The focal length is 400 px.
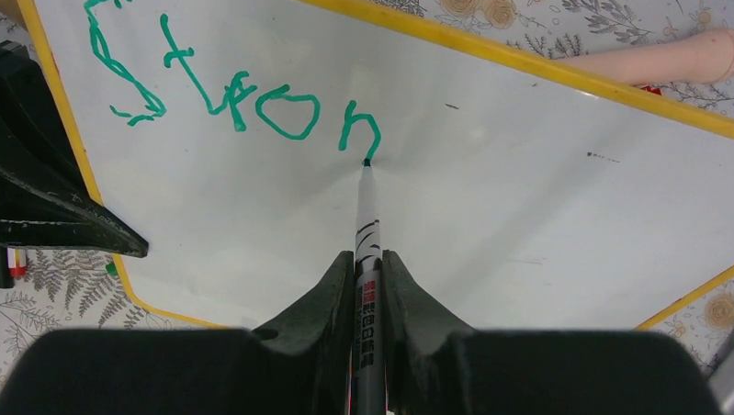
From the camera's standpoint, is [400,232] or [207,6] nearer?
[207,6]

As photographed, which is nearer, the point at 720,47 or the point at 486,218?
the point at 486,218

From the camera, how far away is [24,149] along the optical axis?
0.21m

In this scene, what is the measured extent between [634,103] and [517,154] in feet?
0.15

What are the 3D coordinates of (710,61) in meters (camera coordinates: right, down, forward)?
(0.307, -0.131, 0.350)

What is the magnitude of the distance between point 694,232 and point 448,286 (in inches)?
5.00

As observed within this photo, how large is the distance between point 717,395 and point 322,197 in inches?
18.96

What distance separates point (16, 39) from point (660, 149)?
440 millimetres

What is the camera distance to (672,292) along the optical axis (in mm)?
220

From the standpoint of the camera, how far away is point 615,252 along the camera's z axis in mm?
204

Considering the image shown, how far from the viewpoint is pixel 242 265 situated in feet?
0.86

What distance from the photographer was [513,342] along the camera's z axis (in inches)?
1.30

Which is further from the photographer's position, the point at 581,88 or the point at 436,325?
the point at 581,88

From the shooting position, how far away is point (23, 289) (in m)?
0.33

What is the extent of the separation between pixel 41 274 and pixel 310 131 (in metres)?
0.30

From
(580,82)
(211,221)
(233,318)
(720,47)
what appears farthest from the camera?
(720,47)

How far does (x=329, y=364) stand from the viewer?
0.06 meters

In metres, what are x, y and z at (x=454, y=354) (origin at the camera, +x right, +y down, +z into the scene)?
(0.008, 0.013, 0.036)

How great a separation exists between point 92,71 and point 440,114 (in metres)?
0.15

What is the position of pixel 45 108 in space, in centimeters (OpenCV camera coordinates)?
(-17.6, -5.4, 21.7)

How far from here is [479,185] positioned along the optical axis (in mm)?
186

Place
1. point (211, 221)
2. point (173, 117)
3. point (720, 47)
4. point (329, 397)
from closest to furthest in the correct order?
1. point (329, 397)
2. point (173, 117)
3. point (211, 221)
4. point (720, 47)

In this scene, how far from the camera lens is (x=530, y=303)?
0.24 m
